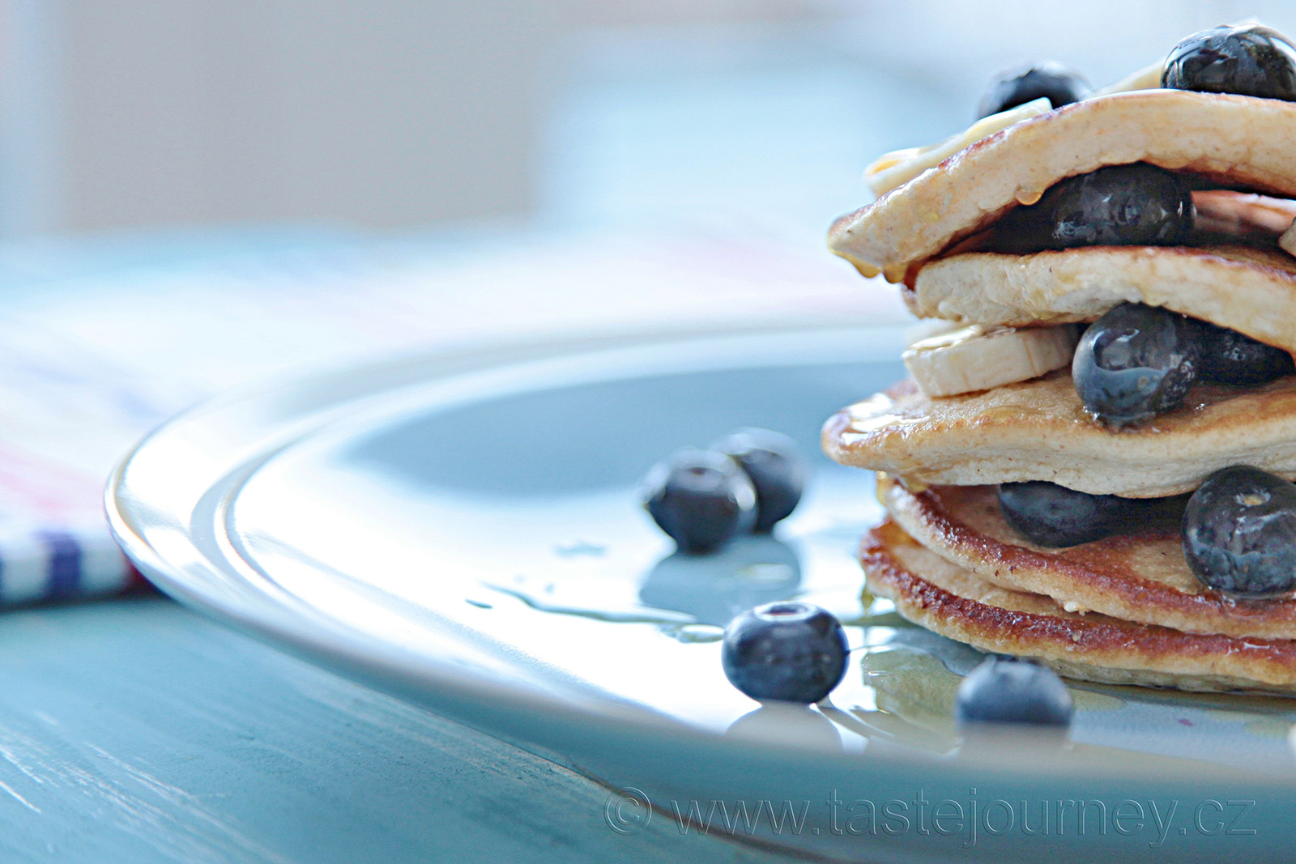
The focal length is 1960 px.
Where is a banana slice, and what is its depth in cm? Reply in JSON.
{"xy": [988, 356], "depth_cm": 23.8}
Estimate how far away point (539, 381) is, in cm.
31.4
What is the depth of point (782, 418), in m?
0.326
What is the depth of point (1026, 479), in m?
0.232
